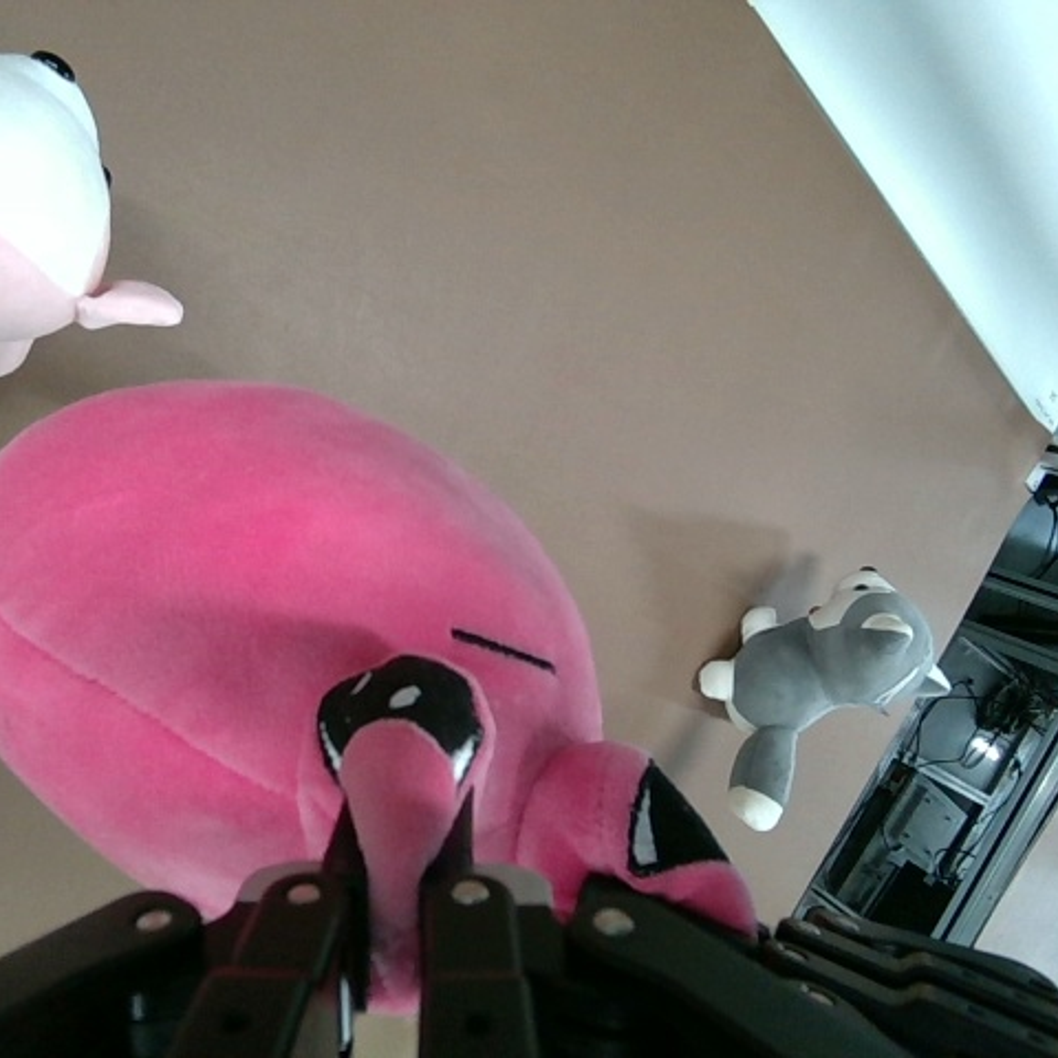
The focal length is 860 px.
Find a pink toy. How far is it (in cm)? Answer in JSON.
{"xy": [236, 611], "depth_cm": 18.5}
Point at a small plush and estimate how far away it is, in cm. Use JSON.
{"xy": [862, 649], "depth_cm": 74.2}
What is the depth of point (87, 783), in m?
0.178
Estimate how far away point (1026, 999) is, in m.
0.220
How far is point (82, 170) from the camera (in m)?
0.324
